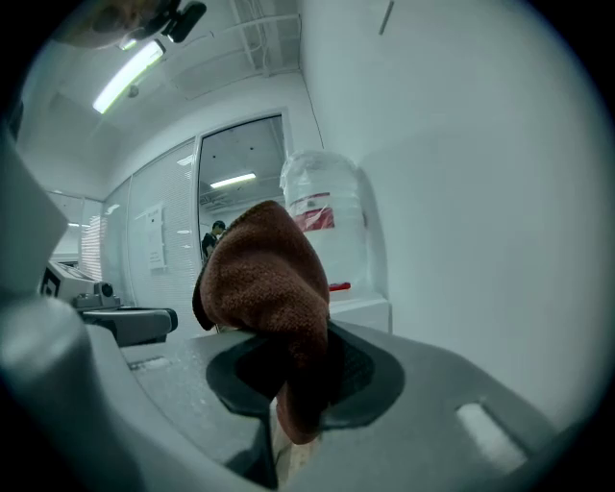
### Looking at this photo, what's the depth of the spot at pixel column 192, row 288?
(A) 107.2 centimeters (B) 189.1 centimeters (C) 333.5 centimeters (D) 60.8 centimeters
A

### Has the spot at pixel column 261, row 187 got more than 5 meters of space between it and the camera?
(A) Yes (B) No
B

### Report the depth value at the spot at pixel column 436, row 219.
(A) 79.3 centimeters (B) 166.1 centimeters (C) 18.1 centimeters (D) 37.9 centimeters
C

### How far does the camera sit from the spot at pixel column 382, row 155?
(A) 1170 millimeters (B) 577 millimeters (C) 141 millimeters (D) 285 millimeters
D

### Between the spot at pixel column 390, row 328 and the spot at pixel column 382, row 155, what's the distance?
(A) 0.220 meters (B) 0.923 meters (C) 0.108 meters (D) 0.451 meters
D

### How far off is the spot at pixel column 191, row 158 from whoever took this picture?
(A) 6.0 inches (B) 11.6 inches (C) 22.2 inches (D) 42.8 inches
D

